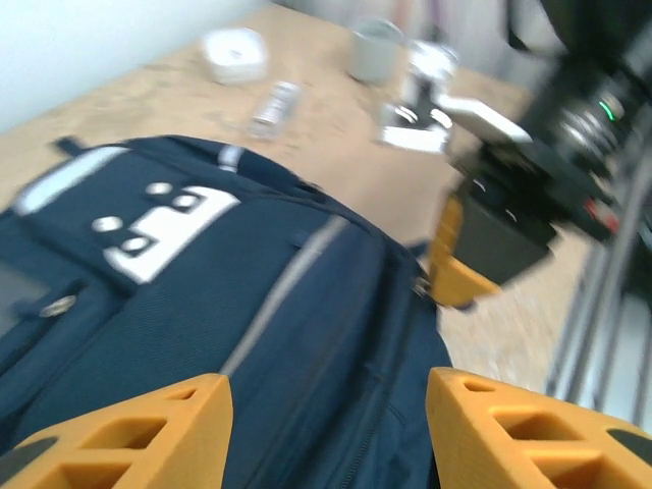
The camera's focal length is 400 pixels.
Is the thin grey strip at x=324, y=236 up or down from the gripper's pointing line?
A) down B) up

A

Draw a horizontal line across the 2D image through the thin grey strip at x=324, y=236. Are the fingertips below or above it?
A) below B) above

A

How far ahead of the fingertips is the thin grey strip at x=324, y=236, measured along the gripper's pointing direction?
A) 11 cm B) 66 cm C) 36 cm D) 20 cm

D

